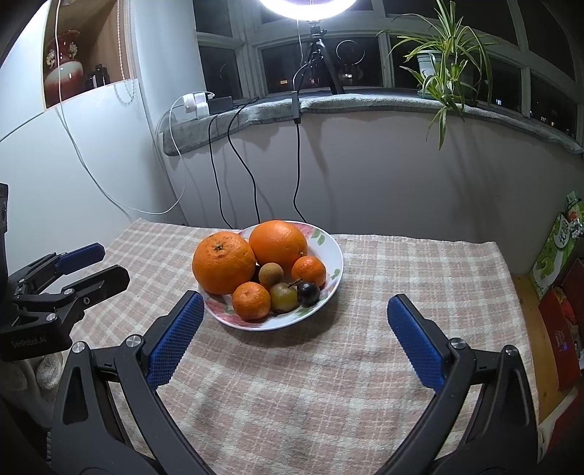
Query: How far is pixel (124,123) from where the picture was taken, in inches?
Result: Somewhere near 17.0 inches.
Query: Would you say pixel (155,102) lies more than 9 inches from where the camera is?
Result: Yes.
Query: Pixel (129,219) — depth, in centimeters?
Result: 50.3 centimeters from the camera.
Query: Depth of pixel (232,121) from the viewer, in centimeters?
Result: I'd say 44.3 centimeters.
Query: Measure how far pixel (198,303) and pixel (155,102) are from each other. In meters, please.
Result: 0.699 meters
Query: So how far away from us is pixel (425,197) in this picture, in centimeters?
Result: Maybe 43.5 centimeters.
